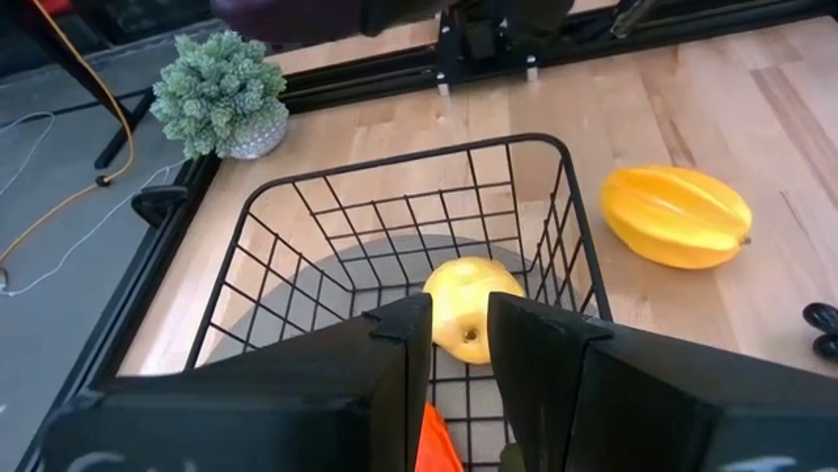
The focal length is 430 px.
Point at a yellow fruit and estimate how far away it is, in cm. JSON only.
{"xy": [676, 214], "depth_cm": 29.4}
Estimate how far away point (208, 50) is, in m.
0.47
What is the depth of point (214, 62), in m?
0.47
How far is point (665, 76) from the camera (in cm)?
46.8
